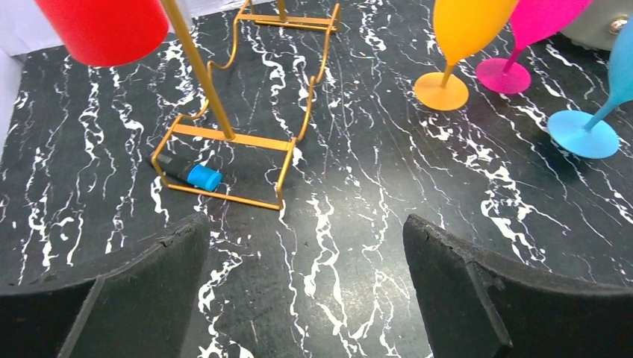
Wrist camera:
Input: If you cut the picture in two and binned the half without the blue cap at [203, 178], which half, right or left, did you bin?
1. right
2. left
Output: 1
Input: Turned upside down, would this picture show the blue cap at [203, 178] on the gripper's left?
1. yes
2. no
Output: 2
